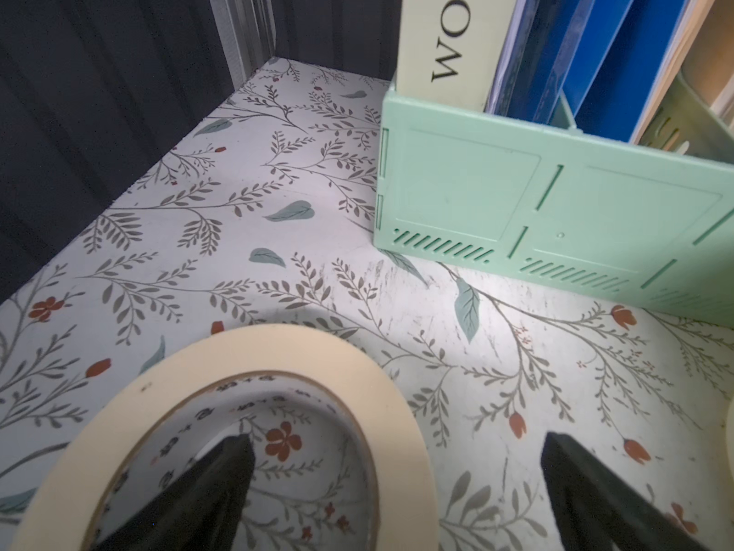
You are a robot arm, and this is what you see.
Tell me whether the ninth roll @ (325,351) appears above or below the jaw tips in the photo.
Above
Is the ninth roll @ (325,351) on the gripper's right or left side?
Left
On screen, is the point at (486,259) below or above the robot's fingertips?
Above
